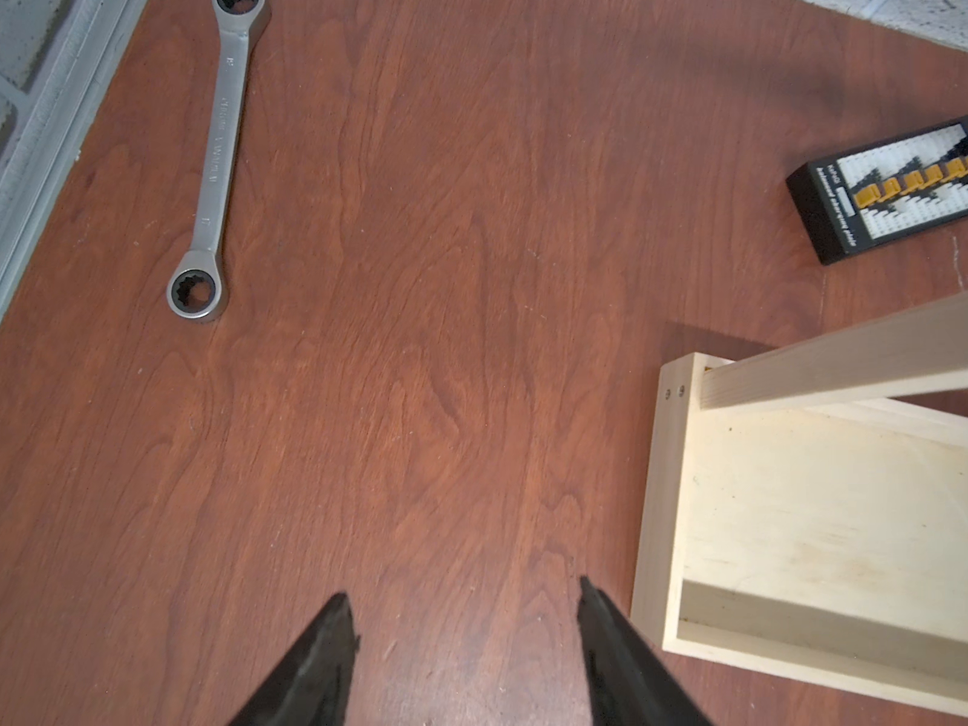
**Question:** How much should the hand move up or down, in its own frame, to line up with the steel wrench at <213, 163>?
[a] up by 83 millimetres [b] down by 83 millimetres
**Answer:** a

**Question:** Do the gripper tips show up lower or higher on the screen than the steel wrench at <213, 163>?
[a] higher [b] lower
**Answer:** b

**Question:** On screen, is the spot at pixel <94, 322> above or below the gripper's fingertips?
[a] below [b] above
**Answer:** b

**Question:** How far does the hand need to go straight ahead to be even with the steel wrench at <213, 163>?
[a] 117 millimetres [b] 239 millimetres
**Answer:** b

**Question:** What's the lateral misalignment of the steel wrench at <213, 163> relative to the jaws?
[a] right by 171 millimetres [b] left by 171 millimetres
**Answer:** b

